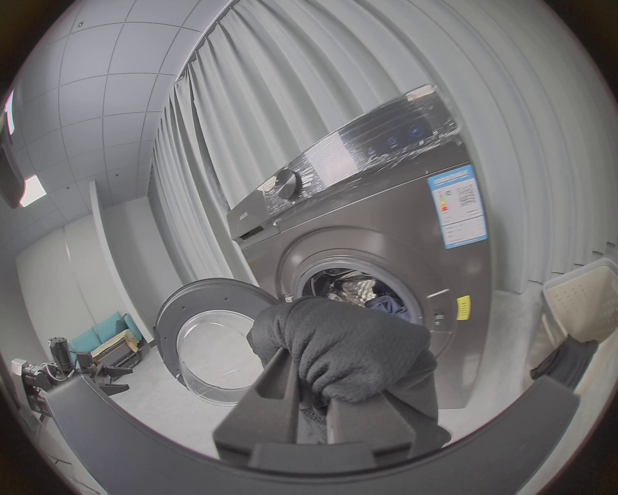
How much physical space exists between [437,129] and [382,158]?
8.7cm

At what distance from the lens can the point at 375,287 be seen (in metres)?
0.684

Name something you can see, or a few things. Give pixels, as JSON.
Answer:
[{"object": "black garment", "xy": [348, 348]}]

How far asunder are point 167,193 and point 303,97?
7.117 ft

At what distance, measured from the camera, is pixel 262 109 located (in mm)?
823

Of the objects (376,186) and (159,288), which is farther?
(159,288)

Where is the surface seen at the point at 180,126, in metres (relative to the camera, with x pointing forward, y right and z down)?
(1.159, -1.274, -1.186)

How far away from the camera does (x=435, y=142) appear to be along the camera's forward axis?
0.537 feet

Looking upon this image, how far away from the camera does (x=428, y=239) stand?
22.5 cm

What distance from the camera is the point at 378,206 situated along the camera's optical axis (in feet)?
0.817

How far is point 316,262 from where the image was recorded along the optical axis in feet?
1.210

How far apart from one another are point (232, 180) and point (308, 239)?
1.096 meters

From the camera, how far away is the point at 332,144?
0.251 metres

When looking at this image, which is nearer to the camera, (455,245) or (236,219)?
(455,245)

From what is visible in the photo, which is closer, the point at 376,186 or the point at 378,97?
the point at 376,186

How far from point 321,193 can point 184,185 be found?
1.729 meters

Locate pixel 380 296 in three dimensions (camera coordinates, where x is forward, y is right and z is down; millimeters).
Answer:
(646, 291, 203)

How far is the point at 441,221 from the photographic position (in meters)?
0.205
